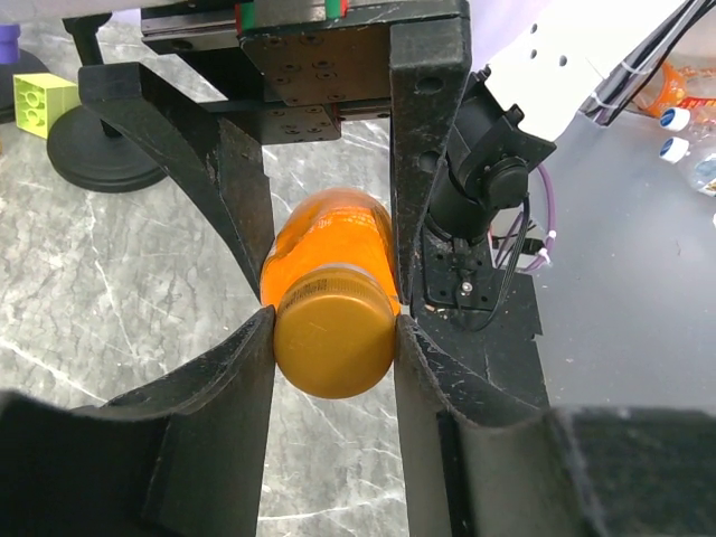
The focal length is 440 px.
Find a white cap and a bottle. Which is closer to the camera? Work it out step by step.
White cap: pixel (672, 151), depth ≈ 56.4 cm
Bottle: pixel (327, 274), depth ≈ 13.9 cm
Depths: 13.9 < 56.4
Closer to the camera: bottle
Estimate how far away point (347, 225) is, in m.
0.17
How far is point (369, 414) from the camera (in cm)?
33.1
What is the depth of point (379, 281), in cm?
15.6
